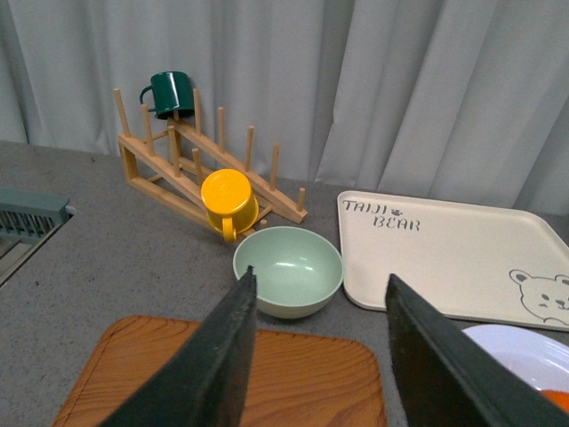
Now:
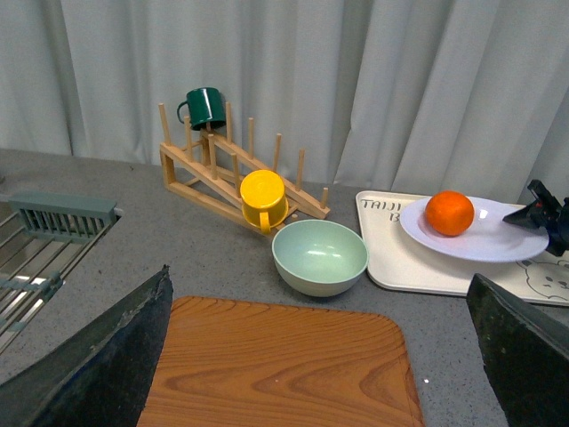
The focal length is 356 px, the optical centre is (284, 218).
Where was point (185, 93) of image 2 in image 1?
[149, 78]
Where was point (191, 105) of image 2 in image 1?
[156, 91]
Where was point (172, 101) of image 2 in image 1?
[136, 86]
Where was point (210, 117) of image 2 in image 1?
[177, 105]
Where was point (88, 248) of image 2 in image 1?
[31, 253]
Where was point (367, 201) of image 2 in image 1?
[350, 202]
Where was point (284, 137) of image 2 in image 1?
[258, 129]
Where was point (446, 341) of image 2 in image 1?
hidden
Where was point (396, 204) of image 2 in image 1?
[382, 206]
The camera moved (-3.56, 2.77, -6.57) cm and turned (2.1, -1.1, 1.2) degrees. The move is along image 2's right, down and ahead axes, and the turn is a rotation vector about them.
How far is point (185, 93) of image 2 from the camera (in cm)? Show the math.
Match in image 1: (149, 78)
Lens distortion: small
With the camera's turn undone = (149, 78) rotated by (-2.1, 1.1, -1.2) degrees = (156, 96)
Disparity in x = 156 - 185 = -29 px
Pixels from centre = 156 - 284 = -128 px
Depth = (focal length × move right - pixels from centre × move ahead) / disparity = (356 × (-3.56) - (-128) × (-6.57)) / (-29) = (-1267.36 - 840.96) / (-29) = -2108.32 / (-29) = 72.7 cm
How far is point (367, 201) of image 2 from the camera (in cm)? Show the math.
Match in image 1: (350, 202)
Lens distortion: small
With the camera's turn undone = (350, 202) rotated by (-2.1, 1.1, -1.2) degrees = (357, 214)
Disparity in y = 214 - 201 = 13 px
Pixels from centre = 214 - 218 = -4 px
Depth = (focal length × move down - pixels from centre × move ahead) / disparity = (356 × 2.77 - (-4) × (-6.57)) / 13 = (986.12 - 26.28) / 13 = 959.84 / 13 = 73.8 cm
